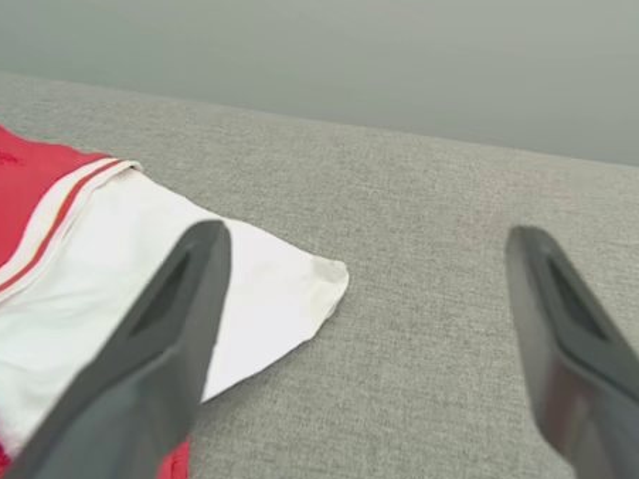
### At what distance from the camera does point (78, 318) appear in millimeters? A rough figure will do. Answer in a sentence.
The estimated depth of point (78, 318) from the camera is 225 millimetres.

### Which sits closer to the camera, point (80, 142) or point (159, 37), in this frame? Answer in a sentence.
Between point (159, 37) and point (80, 142), the nearer to the camera turns out to be point (80, 142).

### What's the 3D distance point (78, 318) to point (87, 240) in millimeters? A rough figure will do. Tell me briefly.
From point (78, 318) to point (87, 240) it is 47 millimetres.

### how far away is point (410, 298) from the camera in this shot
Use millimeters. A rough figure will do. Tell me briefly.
Judging by eye, point (410, 298) is 272 millimetres from the camera.

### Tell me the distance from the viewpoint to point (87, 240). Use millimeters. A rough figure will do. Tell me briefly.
In camera coordinates, point (87, 240) has a depth of 264 millimetres.

